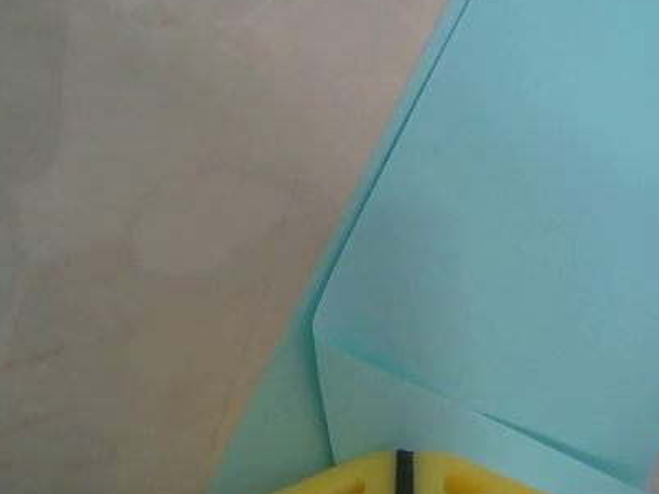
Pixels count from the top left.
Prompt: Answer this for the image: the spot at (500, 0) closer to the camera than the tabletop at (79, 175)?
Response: no

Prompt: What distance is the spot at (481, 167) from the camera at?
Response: approximately 8.9cm

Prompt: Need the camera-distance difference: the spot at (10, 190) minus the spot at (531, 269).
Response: approximately -3.7cm

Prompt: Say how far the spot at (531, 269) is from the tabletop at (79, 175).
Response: approximately 6.6cm

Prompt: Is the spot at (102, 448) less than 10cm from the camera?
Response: yes

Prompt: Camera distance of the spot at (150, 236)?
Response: approximately 6.9cm

